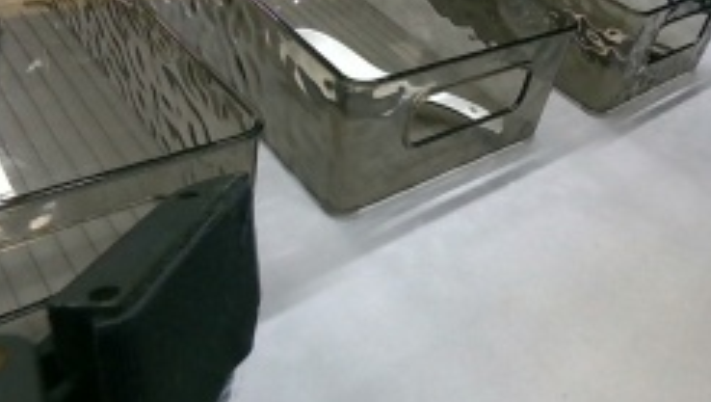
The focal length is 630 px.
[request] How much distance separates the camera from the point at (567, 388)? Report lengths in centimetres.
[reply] 25
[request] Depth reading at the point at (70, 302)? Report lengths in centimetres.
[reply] 7
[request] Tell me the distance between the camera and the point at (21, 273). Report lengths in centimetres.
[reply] 26
